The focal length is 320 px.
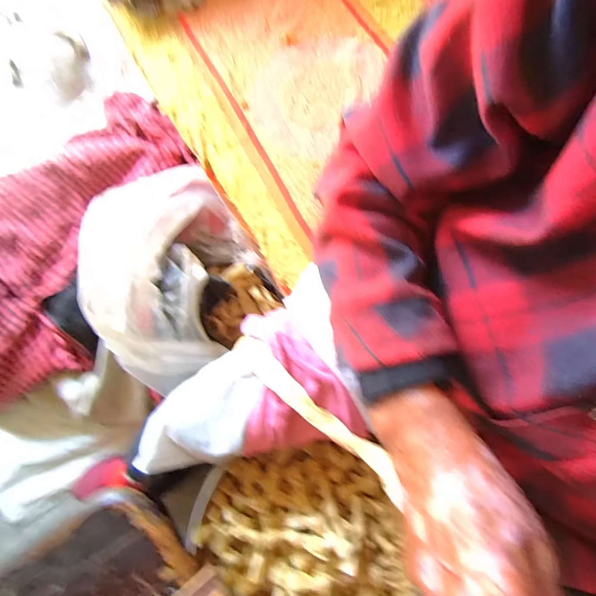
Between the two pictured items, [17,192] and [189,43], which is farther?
[17,192]

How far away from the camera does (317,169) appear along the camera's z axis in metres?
0.461

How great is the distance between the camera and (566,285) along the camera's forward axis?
182mm

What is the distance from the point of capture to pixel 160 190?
569 mm

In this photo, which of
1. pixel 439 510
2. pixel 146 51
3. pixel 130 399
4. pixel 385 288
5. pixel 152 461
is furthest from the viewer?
pixel 130 399

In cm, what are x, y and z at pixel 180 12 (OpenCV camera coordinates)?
(-20.5, -49.8, 55.1)

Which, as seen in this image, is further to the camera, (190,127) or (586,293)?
(190,127)

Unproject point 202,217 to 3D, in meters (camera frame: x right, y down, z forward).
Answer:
(-0.222, -0.187, 0.729)

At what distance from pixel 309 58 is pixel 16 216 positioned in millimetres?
717

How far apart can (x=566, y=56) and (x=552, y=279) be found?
0.368 ft

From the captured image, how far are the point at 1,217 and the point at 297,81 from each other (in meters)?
0.725

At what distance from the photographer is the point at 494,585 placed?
5.32 inches

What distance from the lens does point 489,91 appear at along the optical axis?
14.9 cm

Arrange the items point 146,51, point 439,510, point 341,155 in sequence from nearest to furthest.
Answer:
point 439,510 < point 341,155 < point 146,51

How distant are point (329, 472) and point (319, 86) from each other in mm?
584

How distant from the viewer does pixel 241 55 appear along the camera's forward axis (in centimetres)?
51.3

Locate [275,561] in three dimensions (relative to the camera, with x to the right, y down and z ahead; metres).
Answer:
(-0.029, 0.334, 0.400)

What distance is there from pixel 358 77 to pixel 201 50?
0.859ft

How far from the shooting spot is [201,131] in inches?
20.40

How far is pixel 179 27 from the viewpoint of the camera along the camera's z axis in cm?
54.1

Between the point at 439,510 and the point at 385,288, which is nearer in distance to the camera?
the point at 439,510

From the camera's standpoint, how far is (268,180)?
47.0 centimetres

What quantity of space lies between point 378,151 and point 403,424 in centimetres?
17.6
